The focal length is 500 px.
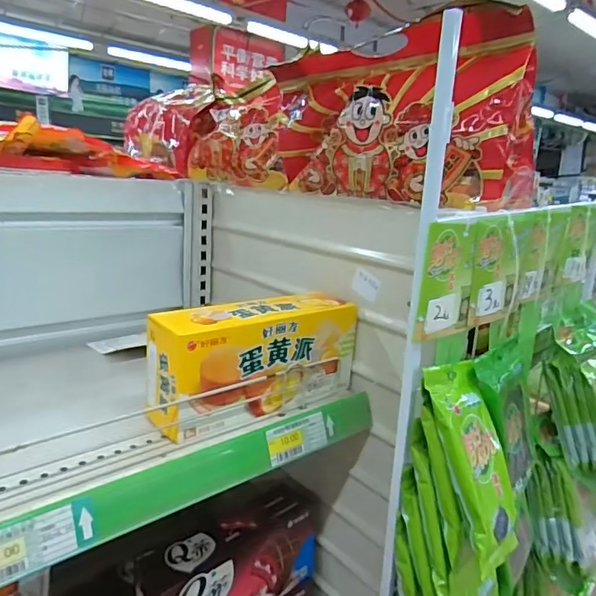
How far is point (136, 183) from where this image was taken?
73.9 centimetres

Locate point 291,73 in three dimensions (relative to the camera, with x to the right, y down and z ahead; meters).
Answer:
(-0.008, -0.279, 0.612)

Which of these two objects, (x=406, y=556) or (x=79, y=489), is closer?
(x=79, y=489)

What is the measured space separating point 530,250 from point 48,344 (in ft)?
2.072

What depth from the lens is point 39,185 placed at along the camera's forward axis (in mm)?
652

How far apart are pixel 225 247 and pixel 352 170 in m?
0.314

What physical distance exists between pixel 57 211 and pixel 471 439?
598mm

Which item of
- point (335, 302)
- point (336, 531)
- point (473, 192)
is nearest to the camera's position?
point (473, 192)

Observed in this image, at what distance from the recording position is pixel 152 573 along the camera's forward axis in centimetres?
51.8

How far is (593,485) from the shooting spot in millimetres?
627

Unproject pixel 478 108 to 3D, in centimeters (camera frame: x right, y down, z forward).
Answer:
(16.9, -17.7, 46.6)

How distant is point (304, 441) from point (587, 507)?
15.11 inches

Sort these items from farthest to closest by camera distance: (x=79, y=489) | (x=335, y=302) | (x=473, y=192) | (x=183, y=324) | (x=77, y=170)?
(x=77, y=170), (x=335, y=302), (x=473, y=192), (x=183, y=324), (x=79, y=489)

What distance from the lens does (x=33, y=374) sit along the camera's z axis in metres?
0.598

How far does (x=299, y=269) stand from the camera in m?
0.683

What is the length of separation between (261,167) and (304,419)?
37.1 cm

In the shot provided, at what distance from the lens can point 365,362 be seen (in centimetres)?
58.3

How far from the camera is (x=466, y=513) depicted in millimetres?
402

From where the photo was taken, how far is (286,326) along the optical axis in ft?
1.667

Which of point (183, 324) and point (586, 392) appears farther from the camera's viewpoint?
point (586, 392)

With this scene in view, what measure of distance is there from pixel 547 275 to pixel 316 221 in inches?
10.94

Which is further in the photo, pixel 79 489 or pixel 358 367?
pixel 358 367

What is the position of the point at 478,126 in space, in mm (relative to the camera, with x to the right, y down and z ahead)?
(168, -160, 464)
